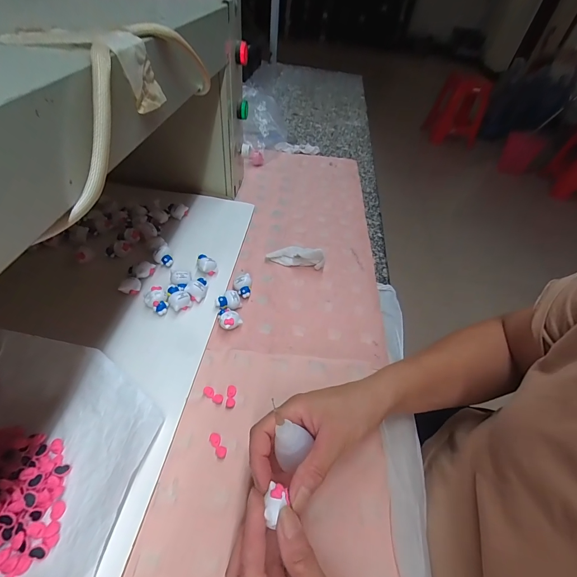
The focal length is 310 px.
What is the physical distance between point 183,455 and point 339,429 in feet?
0.499

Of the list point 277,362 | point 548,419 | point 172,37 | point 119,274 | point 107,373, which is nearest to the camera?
point 548,419

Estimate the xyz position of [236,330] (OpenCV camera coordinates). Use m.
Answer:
(-0.066, 0.053, 0.396)

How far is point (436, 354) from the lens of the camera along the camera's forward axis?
342 mm

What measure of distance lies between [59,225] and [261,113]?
2.112 ft

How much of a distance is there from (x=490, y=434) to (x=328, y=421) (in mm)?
149

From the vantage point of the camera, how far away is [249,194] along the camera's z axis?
0.618m

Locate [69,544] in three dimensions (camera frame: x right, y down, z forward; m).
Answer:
(-0.164, 0.192, 0.234)

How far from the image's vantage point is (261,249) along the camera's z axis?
1.666 ft

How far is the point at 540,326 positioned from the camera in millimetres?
290

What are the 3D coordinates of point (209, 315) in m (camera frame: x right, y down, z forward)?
(-0.101, 0.034, 0.403)

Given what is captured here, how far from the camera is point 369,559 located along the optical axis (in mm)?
260

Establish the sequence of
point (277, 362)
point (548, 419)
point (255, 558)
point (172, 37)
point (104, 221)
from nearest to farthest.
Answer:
1. point (255, 558)
2. point (548, 419)
3. point (172, 37)
4. point (277, 362)
5. point (104, 221)

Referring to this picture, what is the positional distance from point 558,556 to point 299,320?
0.297 meters

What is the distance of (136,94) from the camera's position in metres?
0.234

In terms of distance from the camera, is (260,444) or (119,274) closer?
(260,444)

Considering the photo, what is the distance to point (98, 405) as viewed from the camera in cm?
29.9

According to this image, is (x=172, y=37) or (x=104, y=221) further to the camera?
(x=104, y=221)

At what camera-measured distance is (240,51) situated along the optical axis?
1.586 feet

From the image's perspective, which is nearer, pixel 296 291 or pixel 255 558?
pixel 255 558

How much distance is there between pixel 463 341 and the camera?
35.2 cm

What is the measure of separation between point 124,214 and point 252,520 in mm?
449

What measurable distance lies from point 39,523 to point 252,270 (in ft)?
1.122
